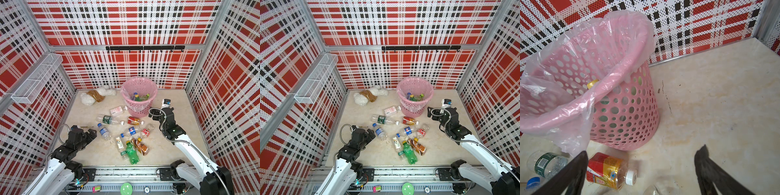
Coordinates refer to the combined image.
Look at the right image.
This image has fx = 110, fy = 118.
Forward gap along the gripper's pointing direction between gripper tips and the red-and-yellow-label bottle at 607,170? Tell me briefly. 10.1 cm ahead.
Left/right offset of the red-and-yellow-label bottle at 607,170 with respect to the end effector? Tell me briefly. It comes to 8.0 cm left.
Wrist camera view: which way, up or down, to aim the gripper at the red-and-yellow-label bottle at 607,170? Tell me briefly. Looks like down.
